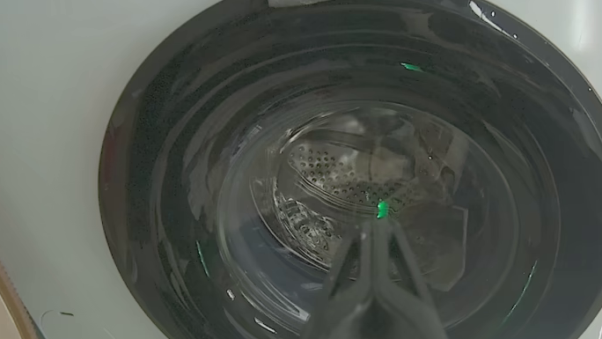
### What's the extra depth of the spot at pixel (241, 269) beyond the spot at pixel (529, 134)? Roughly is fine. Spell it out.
Sixteen centimetres

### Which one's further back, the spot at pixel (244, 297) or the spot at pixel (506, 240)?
The spot at pixel (244, 297)

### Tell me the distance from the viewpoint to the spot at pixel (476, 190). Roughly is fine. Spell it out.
Forty centimetres

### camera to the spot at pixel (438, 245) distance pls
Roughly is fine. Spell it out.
Forty-six centimetres

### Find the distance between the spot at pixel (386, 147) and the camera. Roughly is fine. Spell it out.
Forty-three centimetres

